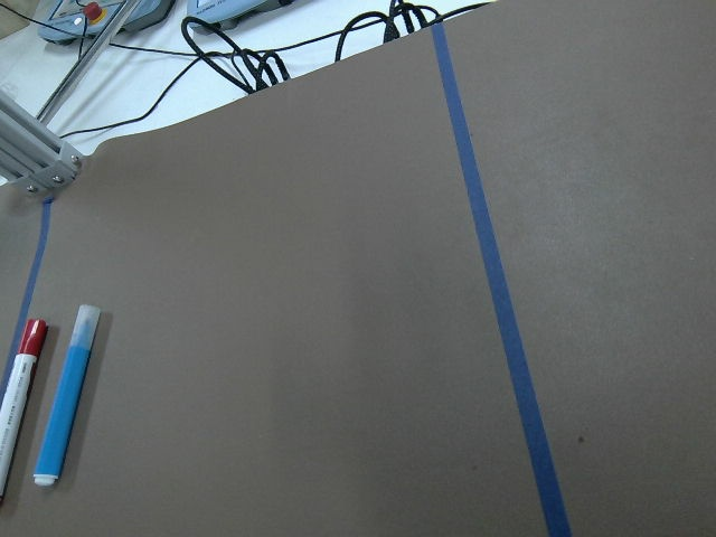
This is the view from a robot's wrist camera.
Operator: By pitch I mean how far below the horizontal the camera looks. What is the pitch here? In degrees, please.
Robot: 55
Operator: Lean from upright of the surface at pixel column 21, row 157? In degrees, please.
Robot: 3
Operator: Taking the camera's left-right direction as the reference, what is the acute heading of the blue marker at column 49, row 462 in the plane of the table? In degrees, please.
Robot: 90
